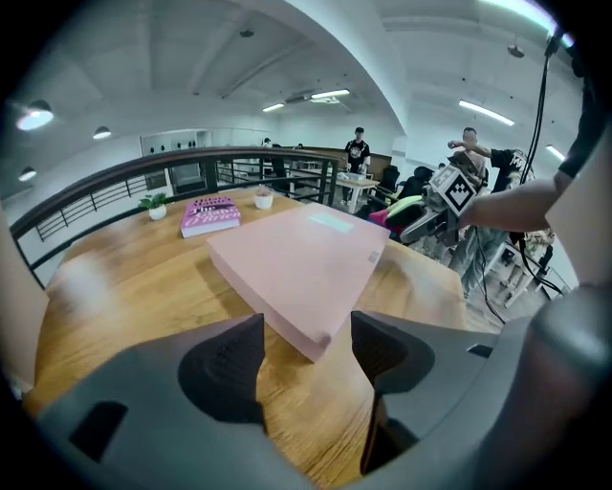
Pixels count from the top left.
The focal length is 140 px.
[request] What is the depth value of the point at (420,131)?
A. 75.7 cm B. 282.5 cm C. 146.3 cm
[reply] B.
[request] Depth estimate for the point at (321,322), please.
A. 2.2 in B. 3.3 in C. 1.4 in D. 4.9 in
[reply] D.
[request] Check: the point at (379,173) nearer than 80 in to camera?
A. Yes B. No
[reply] B.
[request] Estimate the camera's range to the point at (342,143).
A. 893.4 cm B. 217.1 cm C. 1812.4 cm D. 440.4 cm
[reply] D.
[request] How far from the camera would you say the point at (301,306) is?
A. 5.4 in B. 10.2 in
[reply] A.
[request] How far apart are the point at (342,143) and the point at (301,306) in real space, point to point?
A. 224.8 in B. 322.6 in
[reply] A.
